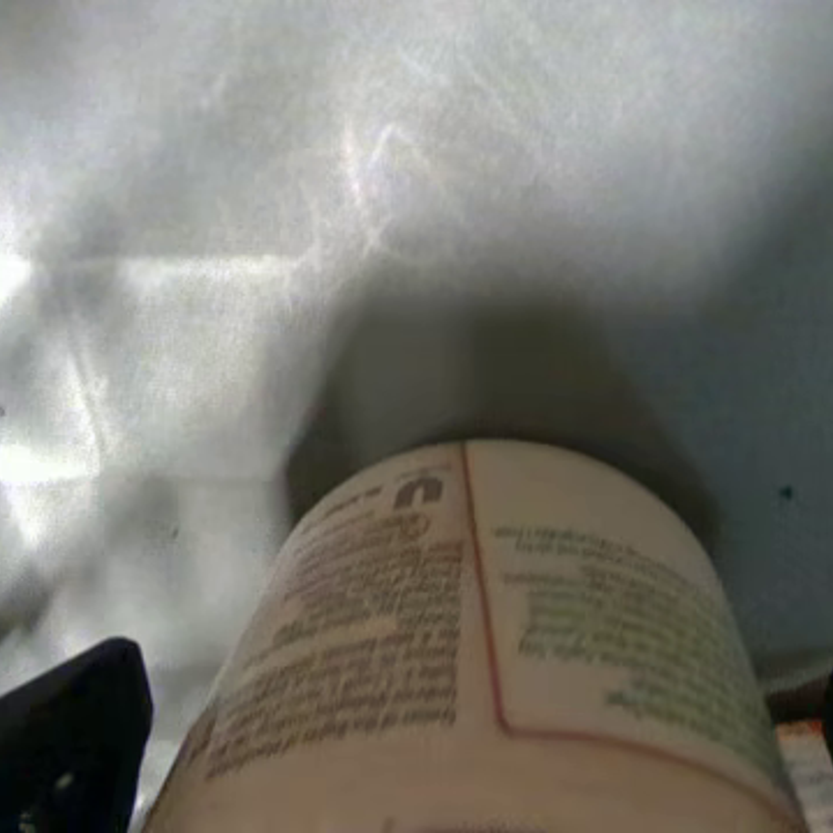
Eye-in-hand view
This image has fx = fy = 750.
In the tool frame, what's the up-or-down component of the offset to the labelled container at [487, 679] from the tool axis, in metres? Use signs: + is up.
+0.024

